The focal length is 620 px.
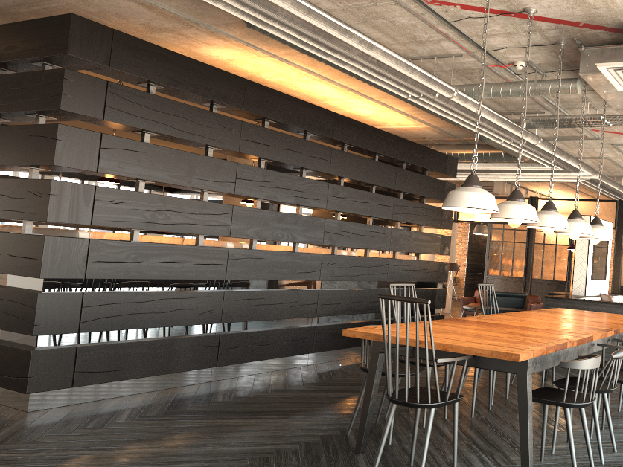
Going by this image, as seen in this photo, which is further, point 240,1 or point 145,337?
point 145,337

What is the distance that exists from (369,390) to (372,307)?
12.3 ft

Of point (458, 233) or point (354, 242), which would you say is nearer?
point (354, 242)

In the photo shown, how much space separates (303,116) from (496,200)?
7.92m

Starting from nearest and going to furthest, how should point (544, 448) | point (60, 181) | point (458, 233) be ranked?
point (544, 448)
point (60, 181)
point (458, 233)

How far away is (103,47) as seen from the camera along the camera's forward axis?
5.15 meters

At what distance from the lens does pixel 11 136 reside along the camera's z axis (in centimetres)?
533

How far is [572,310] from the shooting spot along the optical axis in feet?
20.5

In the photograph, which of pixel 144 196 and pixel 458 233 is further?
pixel 458 233

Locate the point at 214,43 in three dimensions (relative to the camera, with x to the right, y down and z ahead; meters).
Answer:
(-0.85, -1.79, 6.38)

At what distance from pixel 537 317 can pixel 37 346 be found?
3.68 m

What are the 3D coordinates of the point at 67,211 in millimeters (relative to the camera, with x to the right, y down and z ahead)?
(-1604, -154, 5046)

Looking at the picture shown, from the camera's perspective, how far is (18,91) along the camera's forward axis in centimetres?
533

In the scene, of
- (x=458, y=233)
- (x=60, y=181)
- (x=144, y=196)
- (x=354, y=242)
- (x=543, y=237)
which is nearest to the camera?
(x=60, y=181)

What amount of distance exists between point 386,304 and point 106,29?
4.29 meters

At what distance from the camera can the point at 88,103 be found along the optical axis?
510cm

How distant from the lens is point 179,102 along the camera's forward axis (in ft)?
18.4

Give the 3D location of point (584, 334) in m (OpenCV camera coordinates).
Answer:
(1.86, 0.72, 4.02)

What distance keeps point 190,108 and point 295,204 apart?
1.48 m

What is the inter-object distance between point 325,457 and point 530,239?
32.9ft

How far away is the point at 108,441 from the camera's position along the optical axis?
14.1 feet

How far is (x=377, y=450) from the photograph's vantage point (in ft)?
13.2

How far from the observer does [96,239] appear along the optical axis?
17.1 ft
